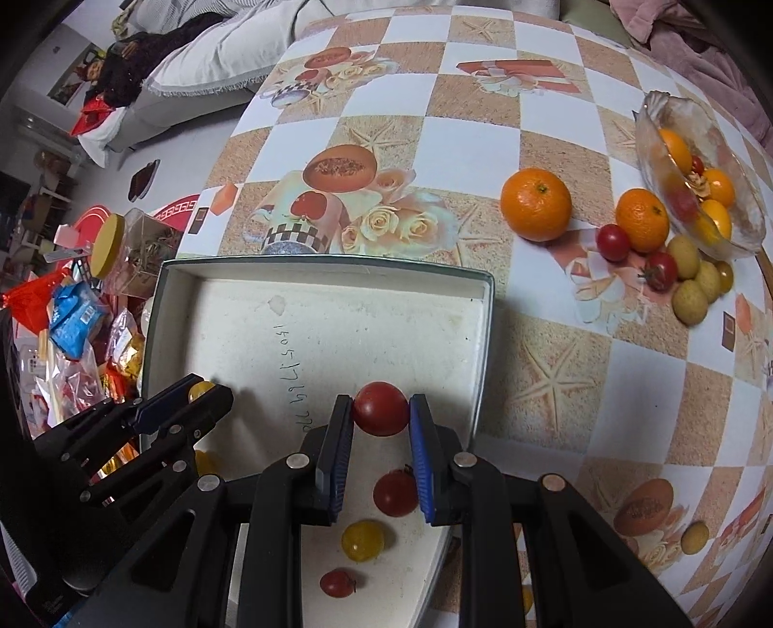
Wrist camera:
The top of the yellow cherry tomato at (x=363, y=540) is 1.9 cm above the tabletop.
